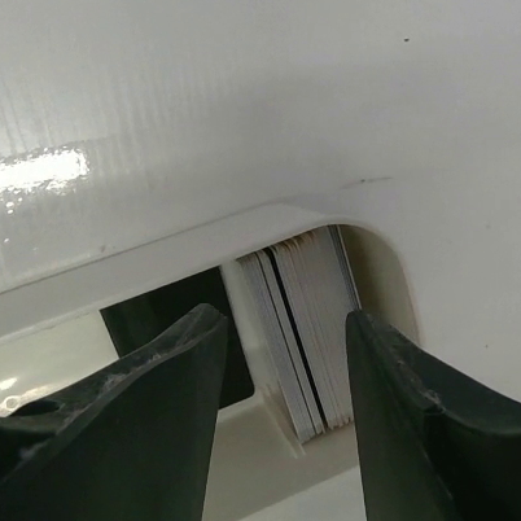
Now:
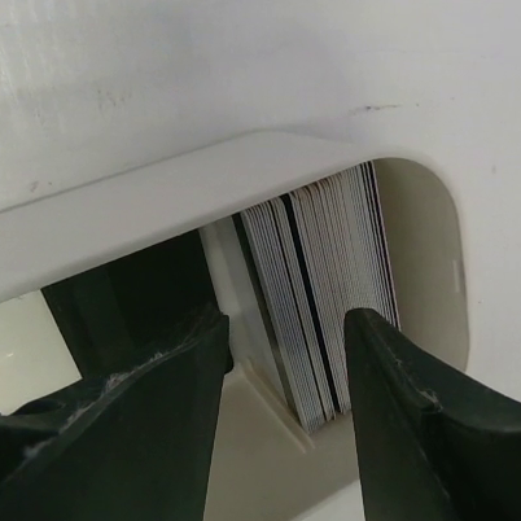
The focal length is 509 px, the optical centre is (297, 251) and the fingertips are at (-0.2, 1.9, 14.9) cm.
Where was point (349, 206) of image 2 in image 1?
[322, 260]
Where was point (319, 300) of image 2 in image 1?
[303, 334]
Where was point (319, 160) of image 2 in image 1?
[290, 223]
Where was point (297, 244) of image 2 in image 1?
[281, 287]
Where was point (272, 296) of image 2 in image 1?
[265, 328]
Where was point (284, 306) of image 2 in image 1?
[274, 337]
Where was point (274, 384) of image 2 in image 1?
[282, 404]
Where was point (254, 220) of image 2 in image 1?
[247, 269]
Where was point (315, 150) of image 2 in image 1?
[291, 217]
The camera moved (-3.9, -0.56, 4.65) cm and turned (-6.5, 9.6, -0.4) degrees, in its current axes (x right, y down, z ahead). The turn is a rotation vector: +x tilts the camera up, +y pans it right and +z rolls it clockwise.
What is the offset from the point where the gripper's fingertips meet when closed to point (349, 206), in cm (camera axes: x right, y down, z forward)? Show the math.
Same point in image 1: (322, 260)
Lens distortion: small
Without the rotation = (322, 260) rotated by (6.5, -9.6, 0.4) degrees = (236, 202)
Shift in x = 236 - 349 = -113 px
Pixels from centre = 236 - 297 = -61 px
Depth = (focal length * move right - pixels from centre * move ahead) / shift = (509 * (-3.9) - (-61) * 4.65) / (-113) = (-1985.1 - (-283.65)) / (-113) = -1701.45 / (-113) = 15.1 cm
Right of the camera = (x - centre x) * depth / focal length = (349 - 297) * 15.1 / 509 = 1.5 cm
Down from the camera = (y - centre y) * depth / focal length = (206 - 251) * 15.1 / 509 = -1.3 cm
Offset = (right, down, depth) - fingertips = (1.5, -1.3, 15.1) - (-0.2, 1.9, 14.9) = (1.7, -3.2, 0.2) cm
Would the fingertips close on that exact spot? no
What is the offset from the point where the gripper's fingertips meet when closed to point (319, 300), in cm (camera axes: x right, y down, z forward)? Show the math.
Same point in image 1: (303, 334)
Lens distortion: small
Without the rotation = (303, 334) rotated by (6.5, -9.6, 0.4) degrees = (217, 276)
Shift in x = 217 - 319 = -102 px
Pixels from centre = 217 - 297 = -80 px
Depth = (focal length * move right - pixels from centre * move ahead) / shift = (509 * (-3.9) - (-80) * 4.65) / (-102) = (-1985.1 - (-372)) / (-102) = -1613.1 / (-102) = 15.8 cm
Right of the camera = (x - centre x) * depth / focal length = (319 - 297) * 15.8 / 509 = 0.7 cm
Down from the camera = (y - centre y) * depth / focal length = (300 - 251) * 15.8 / 509 = 1.5 cm
Offset = (right, down, depth) - fingertips = (0.7, 1.5, 15.8) - (-0.2, 1.9, 14.9) = (0.9, -0.4, 0.9) cm
Would the fingertips close on that exact spot? maybe
